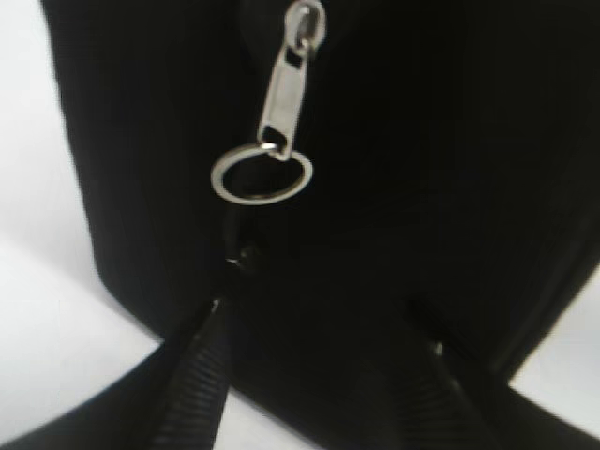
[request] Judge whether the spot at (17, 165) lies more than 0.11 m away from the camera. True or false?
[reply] True.
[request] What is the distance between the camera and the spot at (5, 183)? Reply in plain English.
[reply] That's 0.236 m.
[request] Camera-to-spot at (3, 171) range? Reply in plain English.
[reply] Estimated at 0.237 m.
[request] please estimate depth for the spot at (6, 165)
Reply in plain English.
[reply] About 0.238 m.
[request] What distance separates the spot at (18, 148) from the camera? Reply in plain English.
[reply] Its depth is about 0.242 m.
